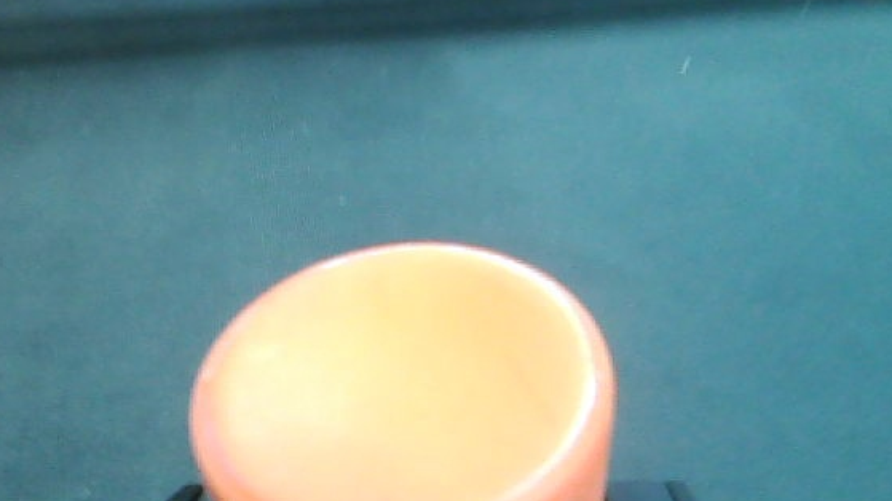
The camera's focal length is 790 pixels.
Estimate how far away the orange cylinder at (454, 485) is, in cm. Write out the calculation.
True size ≈ 4.0 cm
Edges: (205, 485), (605, 485)
Size in pixels = 605 - 205 = 400 px
Distance from the camera = focal length × true size / size in pixels = 790 × 4.0 / 400 = 7.9 cm
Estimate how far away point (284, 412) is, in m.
0.083
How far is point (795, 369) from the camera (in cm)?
52.0
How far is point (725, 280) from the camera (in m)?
0.582
